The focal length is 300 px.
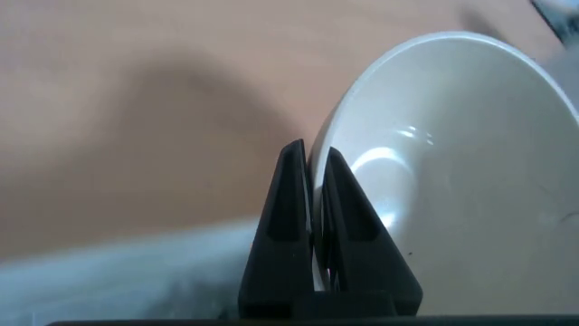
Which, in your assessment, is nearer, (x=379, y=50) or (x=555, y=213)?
(x=555, y=213)

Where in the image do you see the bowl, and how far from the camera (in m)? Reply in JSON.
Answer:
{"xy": [452, 181], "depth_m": 0.167}

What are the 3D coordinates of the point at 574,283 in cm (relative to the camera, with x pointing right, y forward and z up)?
(12.8, 13.0, -5.3)

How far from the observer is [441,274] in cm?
15.5

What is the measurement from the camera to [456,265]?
15.6cm

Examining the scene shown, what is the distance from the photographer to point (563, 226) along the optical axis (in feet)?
0.458

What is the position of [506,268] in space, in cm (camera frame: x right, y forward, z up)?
(11.0, 14.7, -5.2)

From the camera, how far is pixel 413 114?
15.7cm

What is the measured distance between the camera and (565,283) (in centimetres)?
13.2

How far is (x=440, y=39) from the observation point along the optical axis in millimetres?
120

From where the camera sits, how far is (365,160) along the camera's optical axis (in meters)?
0.163

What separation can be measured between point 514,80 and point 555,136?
0.110 ft

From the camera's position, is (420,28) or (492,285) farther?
(420,28)

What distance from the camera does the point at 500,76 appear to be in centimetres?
13.5

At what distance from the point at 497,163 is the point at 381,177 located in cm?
6.1

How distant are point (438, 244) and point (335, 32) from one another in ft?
0.767

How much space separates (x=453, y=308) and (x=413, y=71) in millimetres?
116
